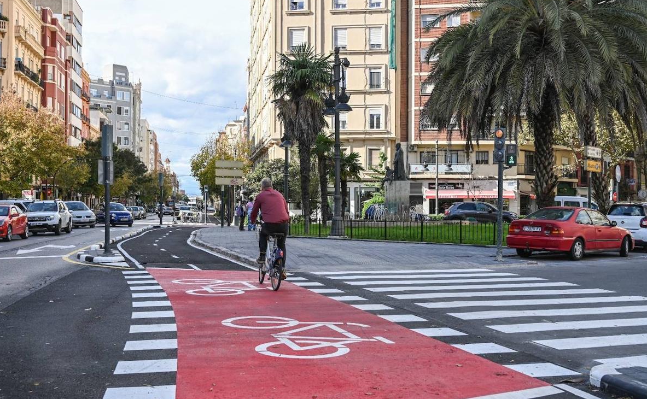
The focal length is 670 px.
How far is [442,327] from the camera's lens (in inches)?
312

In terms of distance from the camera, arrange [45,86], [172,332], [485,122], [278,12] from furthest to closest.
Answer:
[45,86]
[278,12]
[485,122]
[172,332]

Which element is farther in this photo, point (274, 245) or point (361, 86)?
point (361, 86)

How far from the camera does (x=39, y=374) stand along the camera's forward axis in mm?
5483

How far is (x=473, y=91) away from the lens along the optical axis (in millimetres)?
19926

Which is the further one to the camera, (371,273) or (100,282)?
(371,273)

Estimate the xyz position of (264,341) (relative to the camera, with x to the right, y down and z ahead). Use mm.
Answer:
(-598, 1456, 6852)

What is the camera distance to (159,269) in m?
14.8

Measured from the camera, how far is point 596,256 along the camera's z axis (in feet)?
66.7

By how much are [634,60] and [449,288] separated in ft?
39.4

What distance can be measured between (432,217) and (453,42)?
21.1 meters

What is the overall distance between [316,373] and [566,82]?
15.6 meters

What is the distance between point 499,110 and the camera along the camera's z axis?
20164 millimetres

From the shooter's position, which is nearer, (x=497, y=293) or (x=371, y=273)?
(x=497, y=293)

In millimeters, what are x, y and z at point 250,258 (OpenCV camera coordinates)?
(-1871, 1513, 17260)

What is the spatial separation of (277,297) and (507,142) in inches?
1686

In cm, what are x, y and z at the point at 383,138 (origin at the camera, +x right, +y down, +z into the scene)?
(511, -522, 5710)

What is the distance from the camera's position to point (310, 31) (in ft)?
186

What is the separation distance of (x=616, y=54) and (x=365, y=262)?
30.5ft

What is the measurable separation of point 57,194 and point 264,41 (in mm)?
26705

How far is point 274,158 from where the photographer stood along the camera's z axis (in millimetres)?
57862

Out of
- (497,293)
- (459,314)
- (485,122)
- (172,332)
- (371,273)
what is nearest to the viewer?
(172,332)

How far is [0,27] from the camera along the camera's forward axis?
5577 cm
